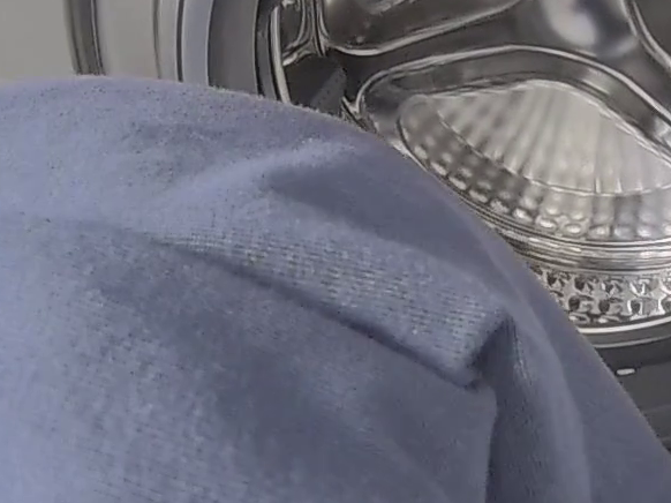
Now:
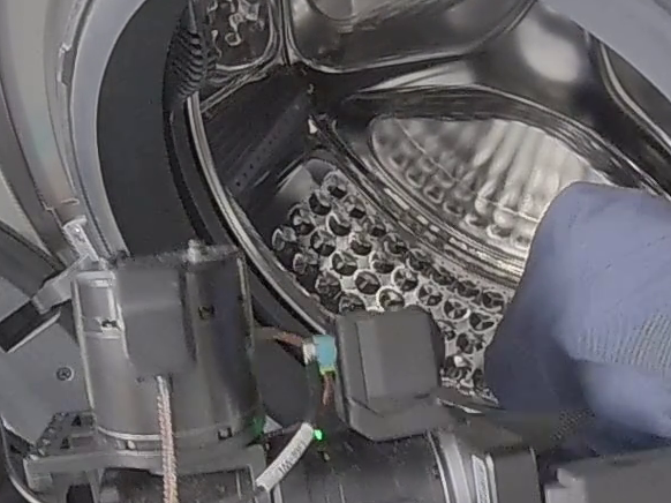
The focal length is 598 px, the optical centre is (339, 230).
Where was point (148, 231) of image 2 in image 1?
hidden
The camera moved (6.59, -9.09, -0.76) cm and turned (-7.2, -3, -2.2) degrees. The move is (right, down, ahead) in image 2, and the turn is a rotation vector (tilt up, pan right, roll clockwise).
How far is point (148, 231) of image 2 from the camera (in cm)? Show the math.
In image 1: hidden, so can't triangulate
Estimated depth ≈ 30.6 cm
